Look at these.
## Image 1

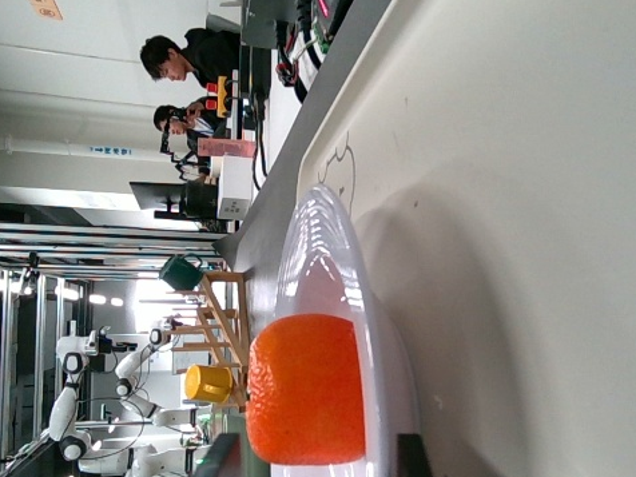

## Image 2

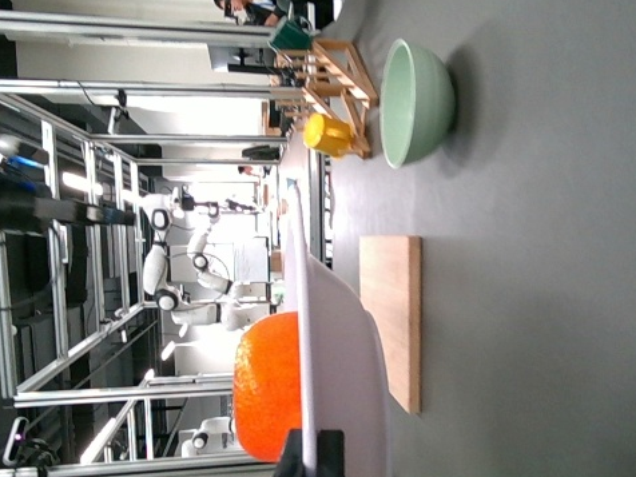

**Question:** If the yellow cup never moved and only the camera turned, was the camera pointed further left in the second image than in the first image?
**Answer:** Yes

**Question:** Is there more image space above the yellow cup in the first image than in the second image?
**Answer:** Yes

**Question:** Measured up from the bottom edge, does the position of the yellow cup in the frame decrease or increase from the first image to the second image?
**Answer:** Increase

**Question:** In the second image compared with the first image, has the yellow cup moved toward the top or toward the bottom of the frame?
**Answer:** Toward the top

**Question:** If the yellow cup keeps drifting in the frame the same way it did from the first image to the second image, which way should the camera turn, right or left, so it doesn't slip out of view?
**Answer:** Right

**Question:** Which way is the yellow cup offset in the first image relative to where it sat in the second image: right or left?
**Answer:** Left

